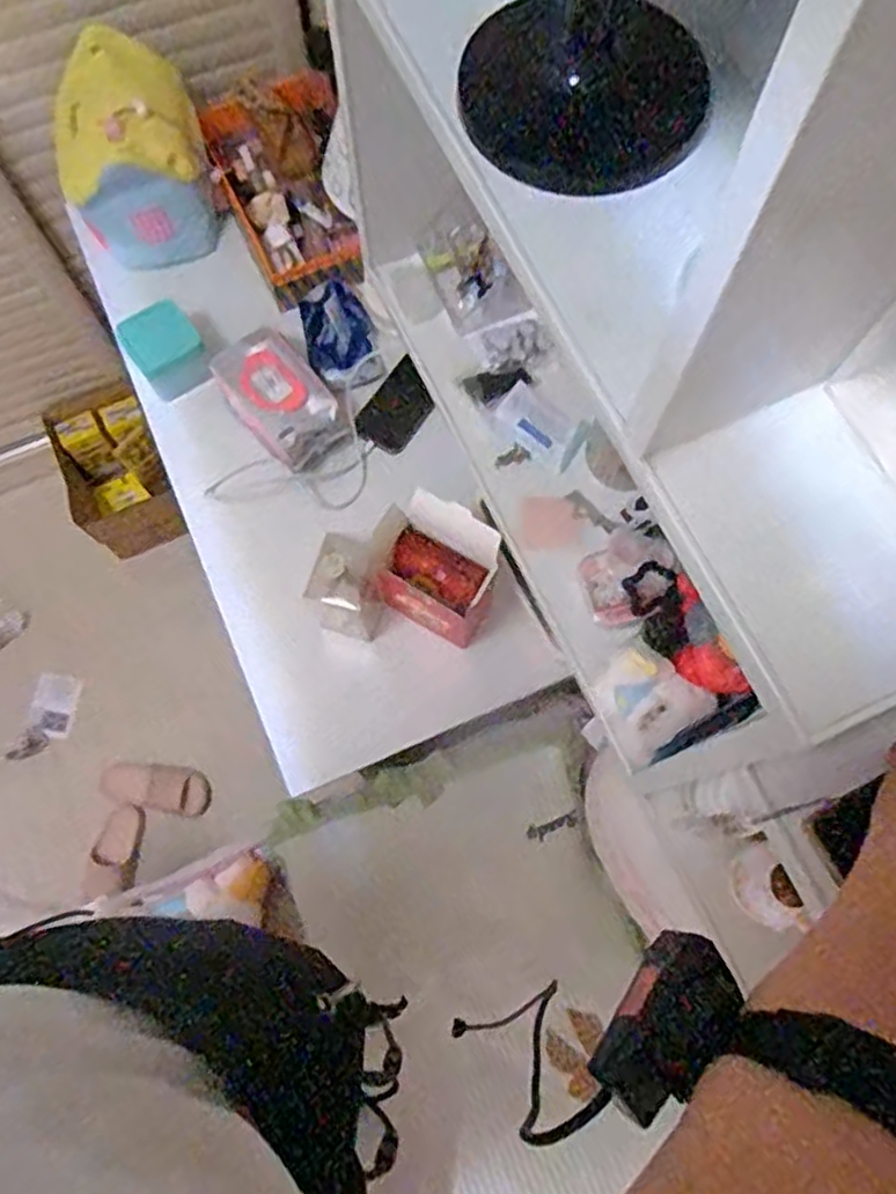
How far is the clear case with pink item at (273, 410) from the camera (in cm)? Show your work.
Edge pixels: (232, 344), (325, 458)
Actual size: about 20.8 cm
Size in the image = sqrt((325 - 232)^2 + (458 - 344)^2) = 147 px
Focal length: about 770 px
Depth = focal length * actual size / size in the image = 770 * 20.8 / 147 = 109.0 cm
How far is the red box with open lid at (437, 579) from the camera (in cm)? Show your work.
Edge pixels: (376, 530), (490, 593)
Actual size: about 16.1 cm
Size in the image = sqrt((490 - 376)^2 + (593 - 530)^2) = 130 px
Depth = focal length * actual size / size in the image = 770 * 16.1 / 130 = 95.4 cm
